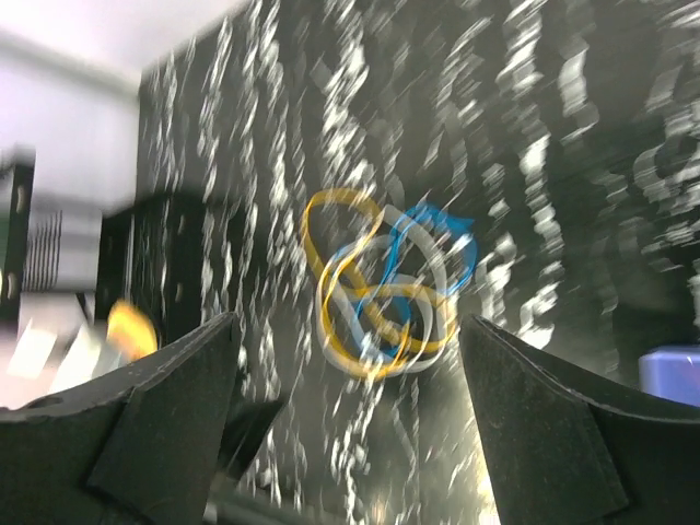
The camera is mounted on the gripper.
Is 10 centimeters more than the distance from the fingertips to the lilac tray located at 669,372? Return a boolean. False
